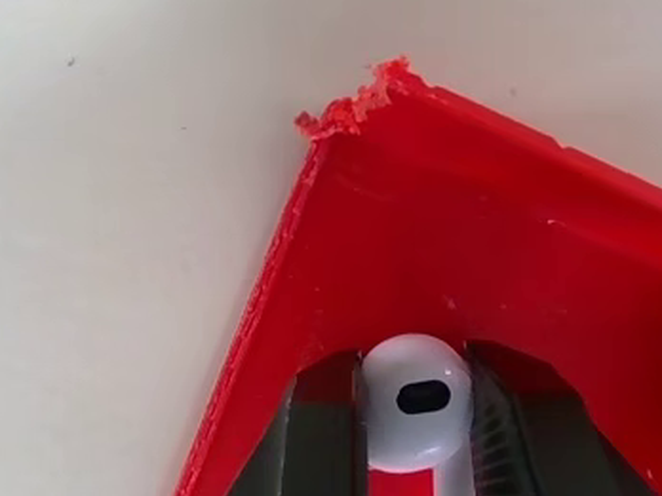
Input: Quick one: depth of the earbud at (x=415, y=413) (millimeters)? Digits only.
Output: 93
Input: What distance is there between the earbud at (x=415, y=413) and the surface at (x=52, y=268) (millimeters)? Digits only.
Output: 52
Input: What's the camera depth reading for the surface at (x=90, y=147) (millimeters)? Digits only.
Output: 102
